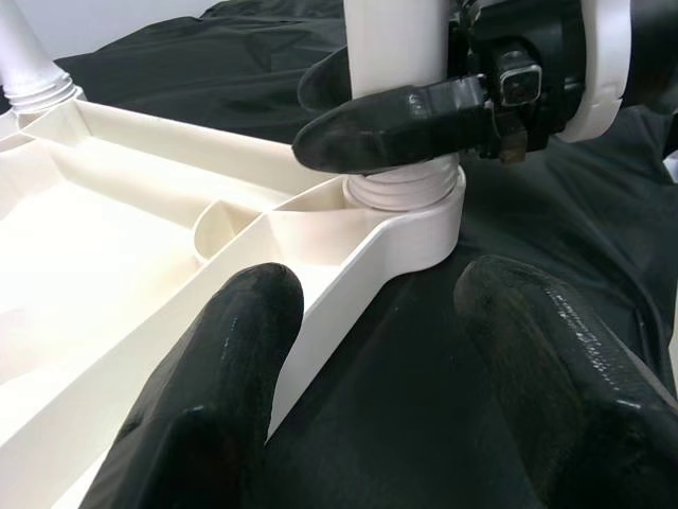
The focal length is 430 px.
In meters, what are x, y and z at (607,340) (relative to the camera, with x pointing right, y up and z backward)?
(0.039, -0.013, -0.063)

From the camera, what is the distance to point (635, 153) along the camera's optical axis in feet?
0.766

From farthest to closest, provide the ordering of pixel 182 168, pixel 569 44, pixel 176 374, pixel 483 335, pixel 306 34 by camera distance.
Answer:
pixel 306 34 > pixel 182 168 > pixel 569 44 > pixel 483 335 > pixel 176 374

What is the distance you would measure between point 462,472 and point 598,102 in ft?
0.397

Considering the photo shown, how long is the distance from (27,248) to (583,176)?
297 mm

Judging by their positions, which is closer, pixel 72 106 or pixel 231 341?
pixel 231 341

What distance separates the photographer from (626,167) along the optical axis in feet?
0.745

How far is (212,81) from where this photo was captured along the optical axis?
0.371 m

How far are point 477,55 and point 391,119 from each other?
35mm

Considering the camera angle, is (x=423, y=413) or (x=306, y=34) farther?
(x=306, y=34)

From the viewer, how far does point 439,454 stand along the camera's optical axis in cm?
13.5

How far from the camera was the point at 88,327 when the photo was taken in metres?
0.179

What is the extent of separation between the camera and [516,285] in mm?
76

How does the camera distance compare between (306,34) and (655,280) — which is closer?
(655,280)

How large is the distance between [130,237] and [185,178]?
0.044 meters

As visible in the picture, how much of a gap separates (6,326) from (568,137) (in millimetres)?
239

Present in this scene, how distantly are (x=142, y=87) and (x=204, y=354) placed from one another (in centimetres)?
38.0

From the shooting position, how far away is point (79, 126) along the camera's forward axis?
293 mm

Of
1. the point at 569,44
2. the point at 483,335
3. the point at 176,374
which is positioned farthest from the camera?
the point at 569,44

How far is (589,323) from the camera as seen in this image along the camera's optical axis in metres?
0.066

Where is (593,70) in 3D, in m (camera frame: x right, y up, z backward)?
(0.075, 0.055, -0.127)

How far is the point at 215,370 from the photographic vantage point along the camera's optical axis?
0.061 m

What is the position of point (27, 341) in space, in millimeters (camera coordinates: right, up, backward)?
(-130, -36, -176)
